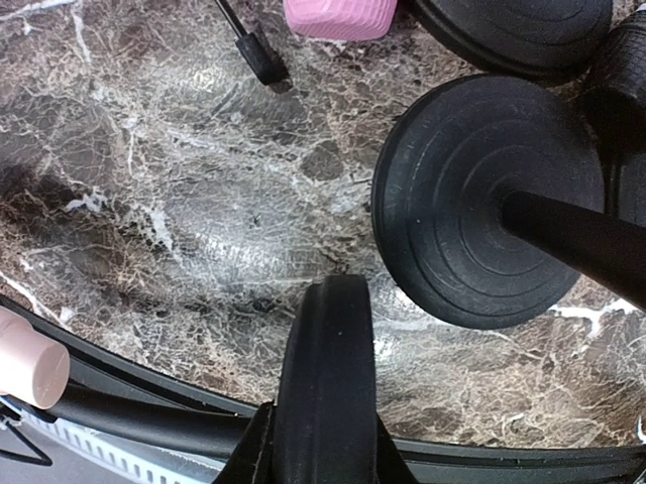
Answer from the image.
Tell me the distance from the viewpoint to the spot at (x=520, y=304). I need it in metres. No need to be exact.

0.13 m

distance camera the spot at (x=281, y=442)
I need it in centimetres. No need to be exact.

6 cm

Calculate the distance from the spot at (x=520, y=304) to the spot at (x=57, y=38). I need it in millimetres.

260 mm

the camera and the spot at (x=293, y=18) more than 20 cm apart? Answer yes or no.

No

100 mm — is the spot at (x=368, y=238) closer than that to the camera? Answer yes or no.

No

